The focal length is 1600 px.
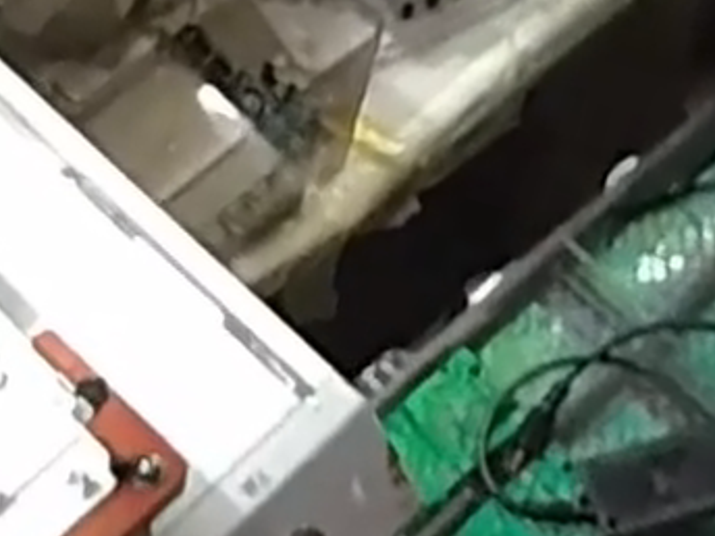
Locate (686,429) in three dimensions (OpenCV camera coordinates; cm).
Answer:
(20.8, 10.2, 106.3)

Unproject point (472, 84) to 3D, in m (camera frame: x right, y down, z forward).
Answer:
(0.068, -0.110, 0.963)

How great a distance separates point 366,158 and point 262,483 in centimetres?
29.0

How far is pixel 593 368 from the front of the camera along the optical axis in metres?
1.064

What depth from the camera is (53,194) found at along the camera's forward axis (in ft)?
2.386

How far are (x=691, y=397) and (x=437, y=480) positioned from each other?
17.8cm

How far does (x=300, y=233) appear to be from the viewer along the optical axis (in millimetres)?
898

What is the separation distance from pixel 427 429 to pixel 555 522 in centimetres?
9.6

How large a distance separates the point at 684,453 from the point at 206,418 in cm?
42.0

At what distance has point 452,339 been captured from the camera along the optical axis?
107.3cm

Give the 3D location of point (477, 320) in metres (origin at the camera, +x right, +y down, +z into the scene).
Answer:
(0.078, 0.035, 1.088)

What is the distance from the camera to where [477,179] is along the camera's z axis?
1.441 meters

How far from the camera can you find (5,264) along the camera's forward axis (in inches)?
27.58

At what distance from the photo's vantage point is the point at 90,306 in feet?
2.304

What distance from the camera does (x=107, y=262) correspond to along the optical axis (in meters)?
0.715

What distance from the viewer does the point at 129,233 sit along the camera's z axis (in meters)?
0.726

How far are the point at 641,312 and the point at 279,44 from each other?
346mm

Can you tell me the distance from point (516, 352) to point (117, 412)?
51.4 cm
